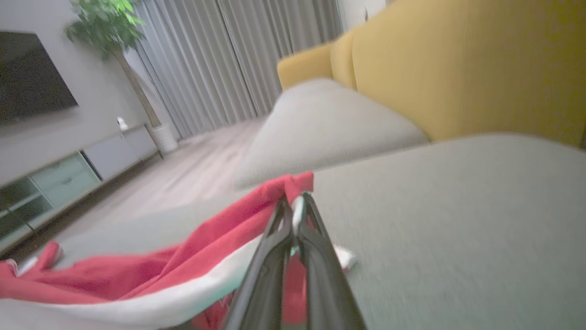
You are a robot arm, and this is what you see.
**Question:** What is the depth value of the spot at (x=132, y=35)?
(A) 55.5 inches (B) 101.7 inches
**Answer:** (B)

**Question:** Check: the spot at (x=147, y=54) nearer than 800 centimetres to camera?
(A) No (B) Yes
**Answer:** (B)

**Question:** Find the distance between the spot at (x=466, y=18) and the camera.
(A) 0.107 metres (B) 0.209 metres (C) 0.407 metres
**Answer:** (C)

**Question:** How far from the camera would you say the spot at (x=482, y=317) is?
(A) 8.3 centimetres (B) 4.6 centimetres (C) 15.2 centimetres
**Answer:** (C)

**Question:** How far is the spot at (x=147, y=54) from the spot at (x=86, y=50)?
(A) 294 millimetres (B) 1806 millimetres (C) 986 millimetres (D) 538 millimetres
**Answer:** (C)

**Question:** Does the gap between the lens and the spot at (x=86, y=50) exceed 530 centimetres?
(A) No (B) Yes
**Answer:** (A)

